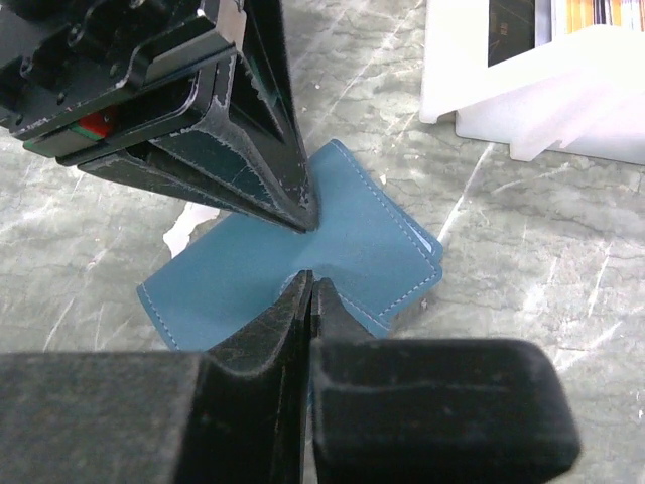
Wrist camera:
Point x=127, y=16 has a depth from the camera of 75 millimetres.
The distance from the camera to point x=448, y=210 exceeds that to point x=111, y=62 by 112 millimetres.
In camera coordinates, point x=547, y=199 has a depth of 196 millimetres.
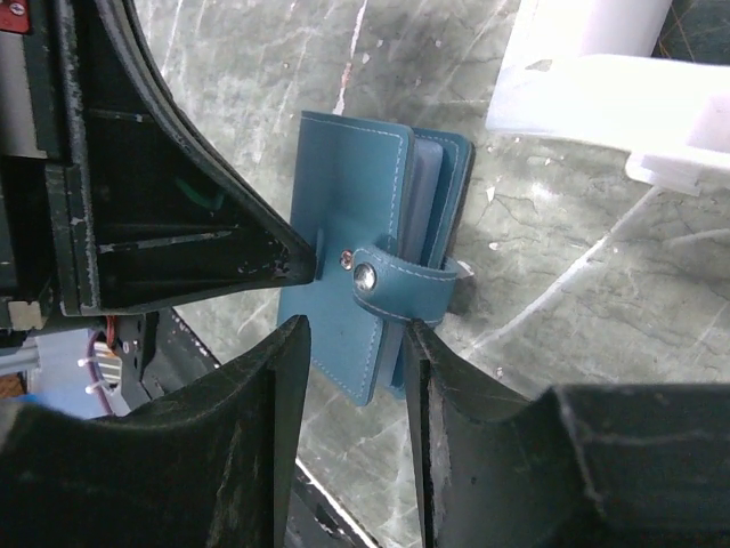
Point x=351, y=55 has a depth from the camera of 189 millimetres.
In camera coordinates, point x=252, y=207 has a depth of 159 millimetres.
